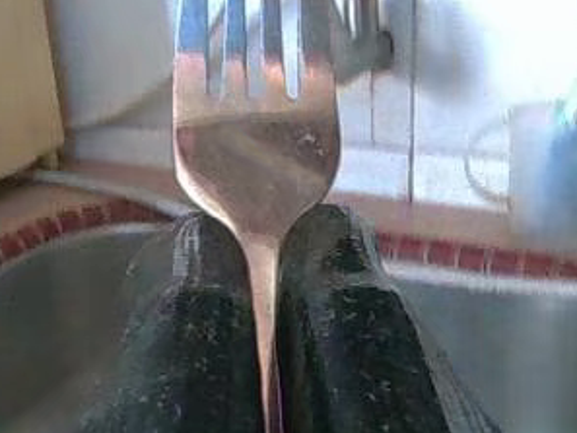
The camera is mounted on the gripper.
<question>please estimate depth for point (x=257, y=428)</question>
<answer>6.2 cm.</answer>
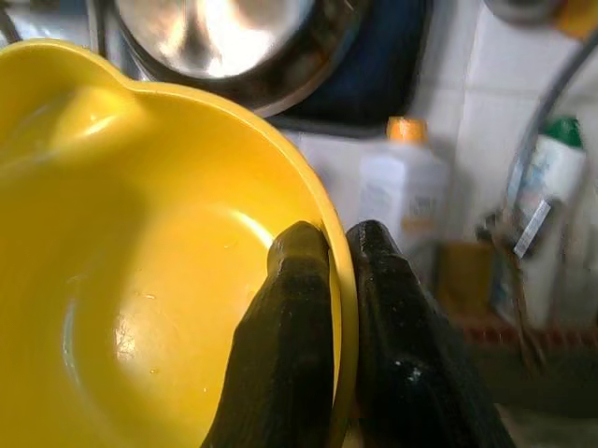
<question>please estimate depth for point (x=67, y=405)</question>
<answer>12.7 cm.</answer>
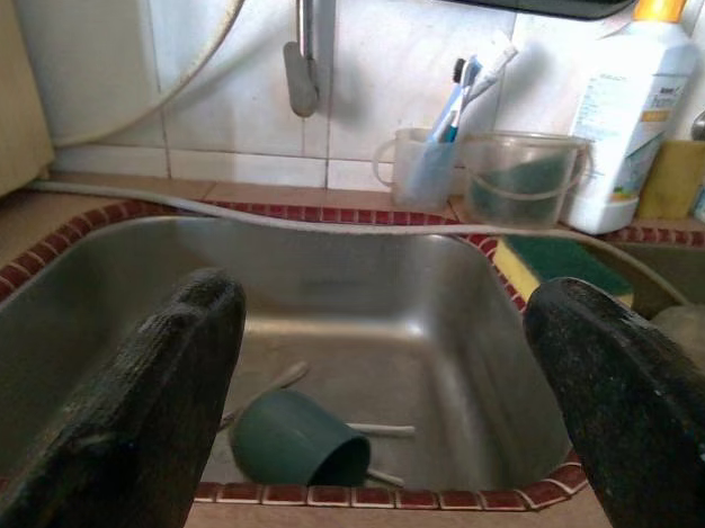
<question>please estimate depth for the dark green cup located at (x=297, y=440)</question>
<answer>33.6 cm.</answer>
